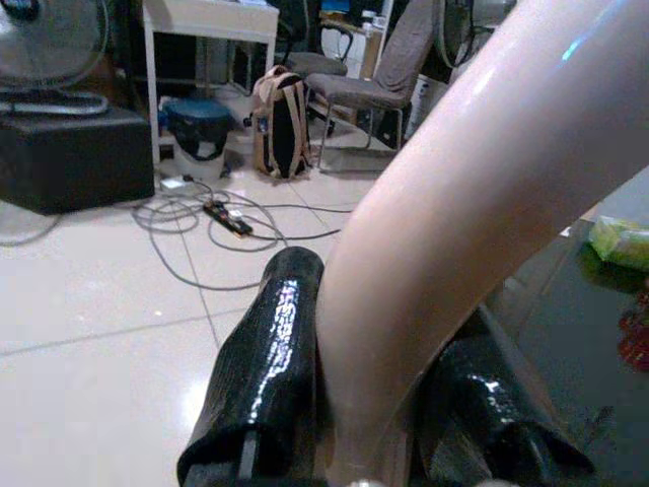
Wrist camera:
Input: Work out how far pixel (585,241) is from the camera's viewpoint.
Output: It's roughly 88.2 cm from the lens.
Input: What depth does the camera see pixel (93,341) at?
Output: Close to 92.1 cm.
Input: What margin of depth does pixel (190,202) have over pixel (604,87)?
Output: Pixel (190,202) is 143.6 cm farther back.
Input: which is deeper pixel (188,256) or pixel (400,408)
Output: Pixel (188,256) is further away.
Input: Guess how far pixel (201,245) is from the lens.
Output: Somewhere near 129.2 cm.
